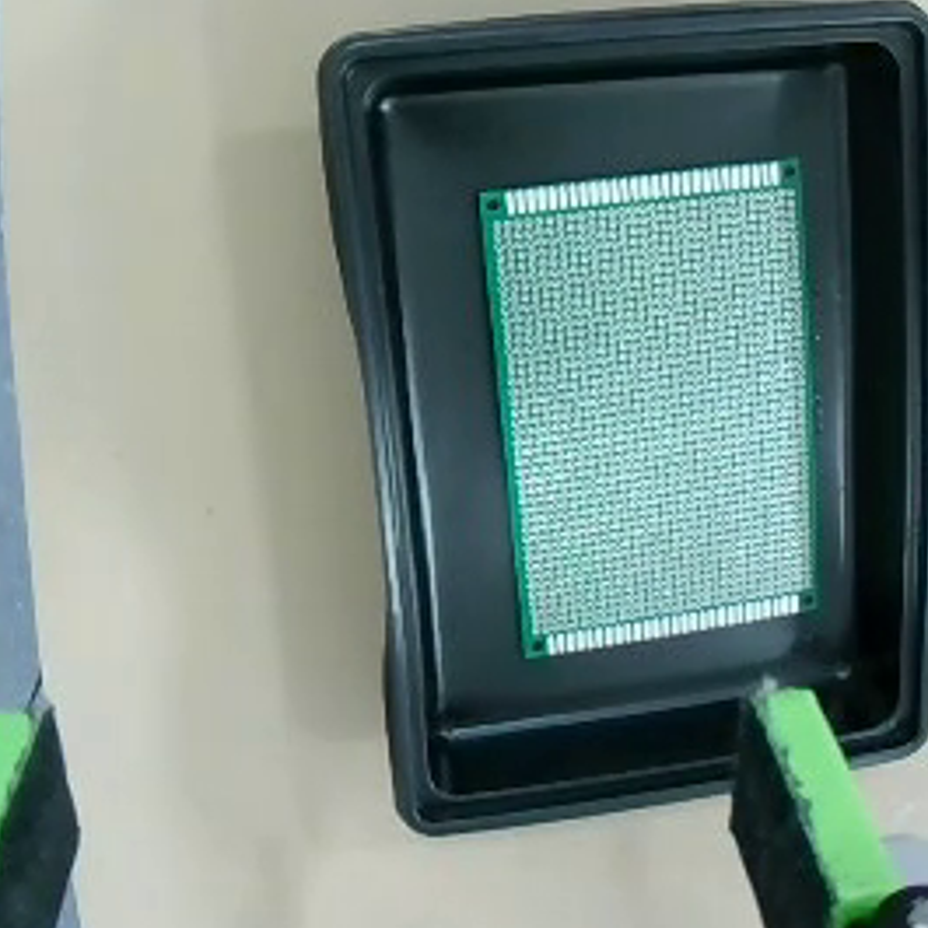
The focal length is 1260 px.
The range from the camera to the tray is 27.4 centimeters.
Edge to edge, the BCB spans 8.1 centimeters.
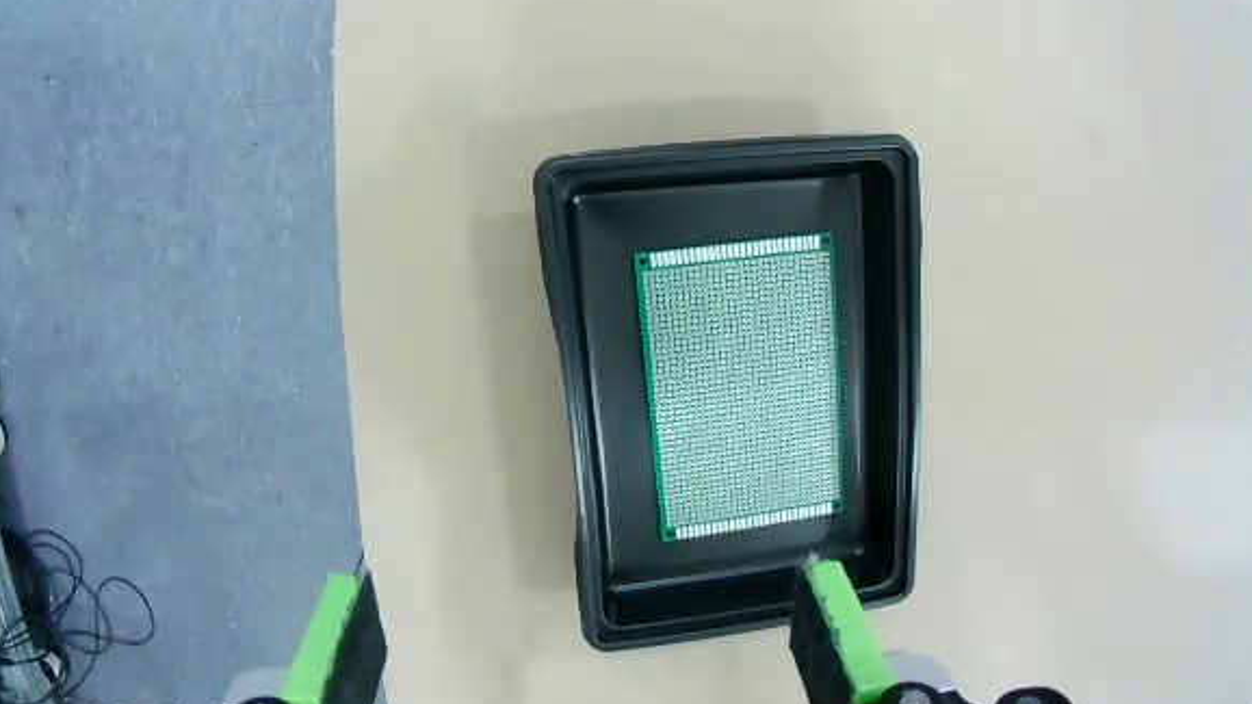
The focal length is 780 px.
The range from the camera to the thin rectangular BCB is 30.5 centimeters.
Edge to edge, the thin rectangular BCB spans 8.0 centimeters.
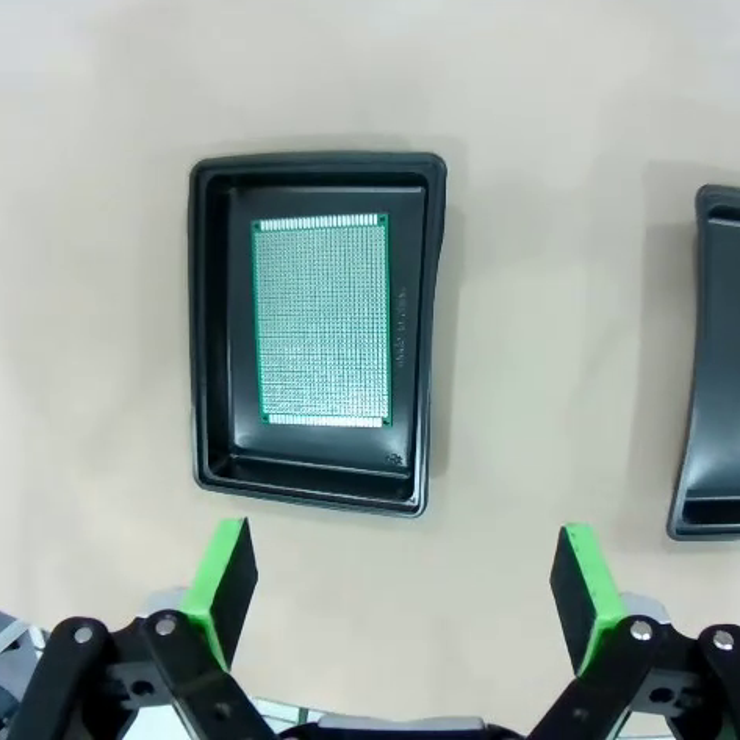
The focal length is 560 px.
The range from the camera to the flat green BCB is 31.2 centimeters.
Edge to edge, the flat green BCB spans 7.9 centimeters.
